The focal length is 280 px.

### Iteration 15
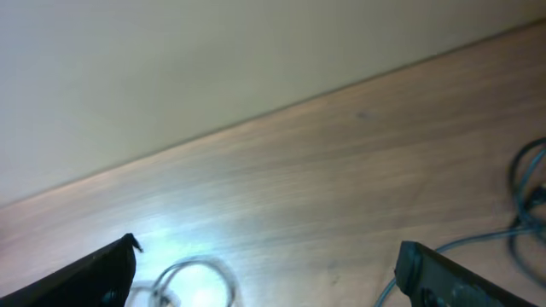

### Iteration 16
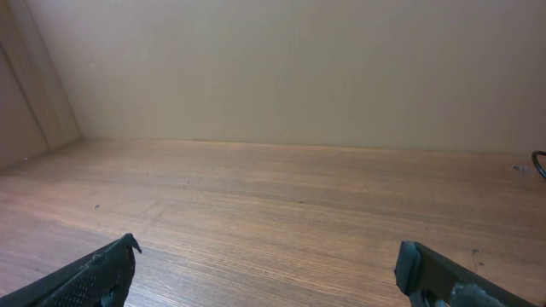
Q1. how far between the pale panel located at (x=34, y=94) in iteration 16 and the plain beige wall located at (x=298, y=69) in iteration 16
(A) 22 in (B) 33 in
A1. (B) 33 in

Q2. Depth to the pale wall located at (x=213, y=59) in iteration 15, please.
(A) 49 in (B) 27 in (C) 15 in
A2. (C) 15 in

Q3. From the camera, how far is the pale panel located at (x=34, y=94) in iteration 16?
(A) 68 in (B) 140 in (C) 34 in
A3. (C) 34 in

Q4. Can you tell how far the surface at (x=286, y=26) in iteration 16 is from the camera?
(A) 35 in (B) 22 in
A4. (B) 22 in

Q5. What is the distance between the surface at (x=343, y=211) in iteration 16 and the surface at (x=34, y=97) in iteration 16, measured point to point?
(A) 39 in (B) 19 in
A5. (A) 39 in

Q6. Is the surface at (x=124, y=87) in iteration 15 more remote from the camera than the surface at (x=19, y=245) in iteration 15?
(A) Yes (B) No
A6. (B) No

